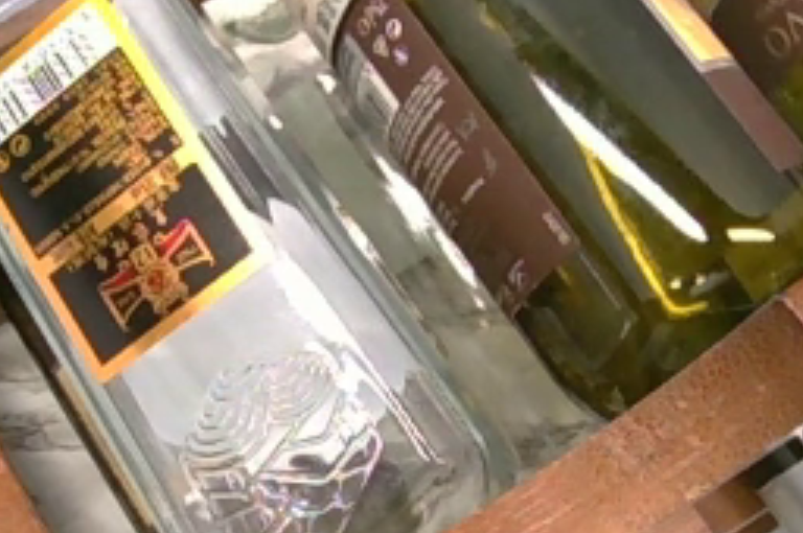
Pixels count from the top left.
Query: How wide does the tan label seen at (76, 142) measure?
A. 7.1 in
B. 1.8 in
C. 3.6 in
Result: B. 1.8 in
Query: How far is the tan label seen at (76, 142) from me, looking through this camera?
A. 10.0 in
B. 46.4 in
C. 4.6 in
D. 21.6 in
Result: A. 10.0 in
